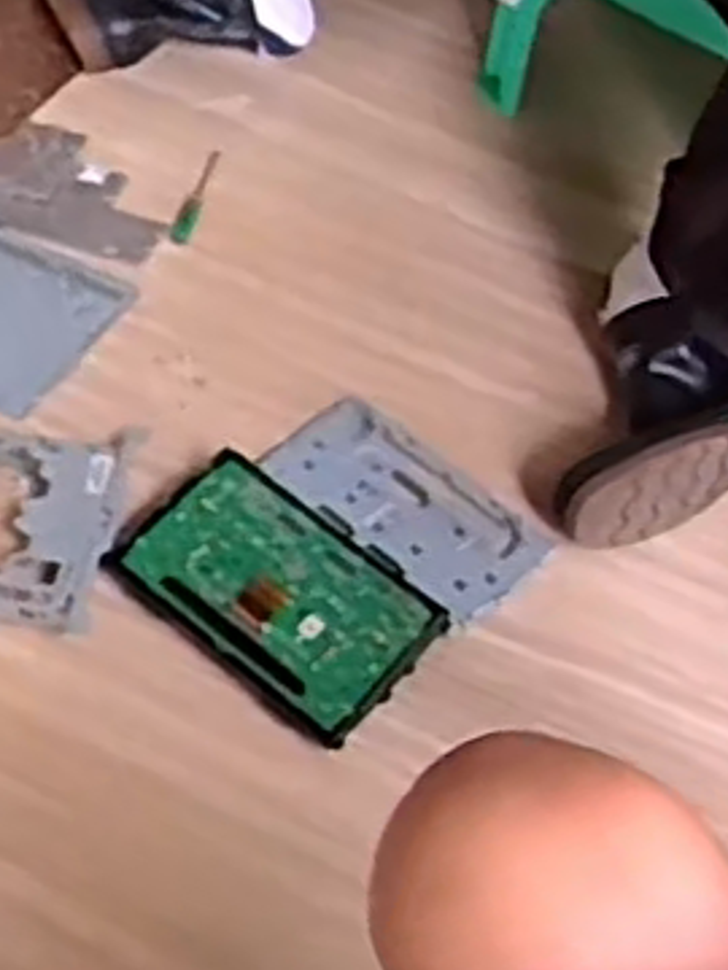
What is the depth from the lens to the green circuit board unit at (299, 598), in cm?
102.2
